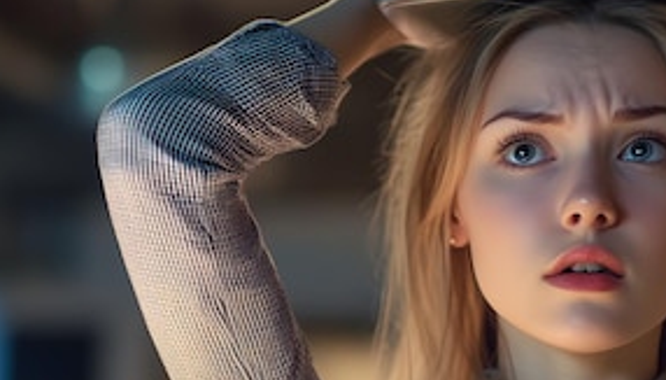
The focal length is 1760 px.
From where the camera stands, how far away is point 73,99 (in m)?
3.94

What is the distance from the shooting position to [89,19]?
153 inches

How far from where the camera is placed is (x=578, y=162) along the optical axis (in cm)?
111

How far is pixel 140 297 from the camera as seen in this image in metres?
1.14

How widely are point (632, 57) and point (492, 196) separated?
0.43ft

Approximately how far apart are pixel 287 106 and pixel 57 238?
287 centimetres

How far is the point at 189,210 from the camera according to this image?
3.66 feet

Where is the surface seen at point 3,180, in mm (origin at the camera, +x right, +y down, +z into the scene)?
(-739, -21, 3954)

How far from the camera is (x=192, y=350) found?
1.12 meters

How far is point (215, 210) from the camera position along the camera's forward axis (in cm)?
112

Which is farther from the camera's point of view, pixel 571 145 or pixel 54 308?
pixel 54 308

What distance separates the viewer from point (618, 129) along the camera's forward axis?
1131 mm

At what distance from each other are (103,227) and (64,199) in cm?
11

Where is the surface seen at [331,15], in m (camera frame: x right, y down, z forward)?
(0.00, -0.12, 1.21)

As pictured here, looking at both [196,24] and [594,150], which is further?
[196,24]

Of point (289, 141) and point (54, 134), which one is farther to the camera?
point (54, 134)

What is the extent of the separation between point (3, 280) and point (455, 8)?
9.48 ft

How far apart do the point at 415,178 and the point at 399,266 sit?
0.23 feet

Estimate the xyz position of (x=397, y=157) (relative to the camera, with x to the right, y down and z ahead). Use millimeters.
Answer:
(47, -24, 1305)

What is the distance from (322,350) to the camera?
3.73 metres

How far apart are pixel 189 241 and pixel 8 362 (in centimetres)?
285
